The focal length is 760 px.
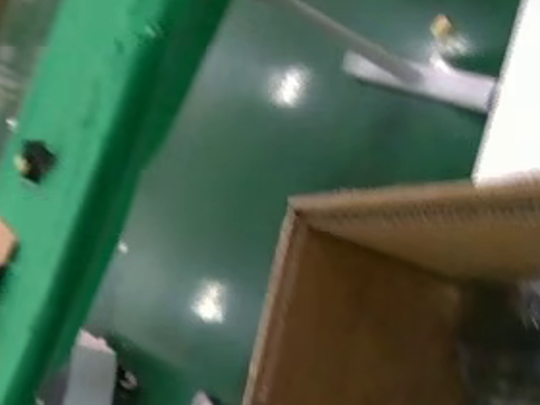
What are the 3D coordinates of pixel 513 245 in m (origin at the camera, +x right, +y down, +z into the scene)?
(0.092, 0.017, 0.296)

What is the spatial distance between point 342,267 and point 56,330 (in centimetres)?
88.5

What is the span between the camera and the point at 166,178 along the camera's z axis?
255.6 centimetres

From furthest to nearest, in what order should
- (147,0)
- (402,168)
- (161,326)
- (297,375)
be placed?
(161,326) → (402,168) → (147,0) → (297,375)

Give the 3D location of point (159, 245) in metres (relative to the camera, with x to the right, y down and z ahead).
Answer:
(-0.365, 0.143, 2.460)

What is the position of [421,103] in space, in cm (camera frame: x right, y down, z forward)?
(32.5, -21.2, 169.6)

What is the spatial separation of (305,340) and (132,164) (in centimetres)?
86.0

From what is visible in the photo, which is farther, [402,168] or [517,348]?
[402,168]

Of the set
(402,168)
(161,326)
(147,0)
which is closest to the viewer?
(147,0)

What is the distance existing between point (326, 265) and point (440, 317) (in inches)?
2.99

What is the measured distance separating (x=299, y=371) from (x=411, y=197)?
10.6 cm

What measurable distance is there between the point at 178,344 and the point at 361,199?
192.8cm

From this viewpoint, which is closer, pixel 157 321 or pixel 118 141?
pixel 118 141

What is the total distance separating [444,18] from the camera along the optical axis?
1.67m

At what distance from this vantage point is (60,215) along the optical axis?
1160 millimetres

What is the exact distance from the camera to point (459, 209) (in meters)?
0.28

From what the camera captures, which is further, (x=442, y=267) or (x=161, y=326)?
(x=161, y=326)

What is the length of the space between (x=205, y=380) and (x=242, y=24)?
45.34 inches

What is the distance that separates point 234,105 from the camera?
2346 millimetres

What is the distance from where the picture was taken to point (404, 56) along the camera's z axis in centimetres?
174.6

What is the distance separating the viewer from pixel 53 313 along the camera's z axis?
1.14 metres

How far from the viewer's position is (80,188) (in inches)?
44.04

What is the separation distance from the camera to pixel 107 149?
3.600 feet
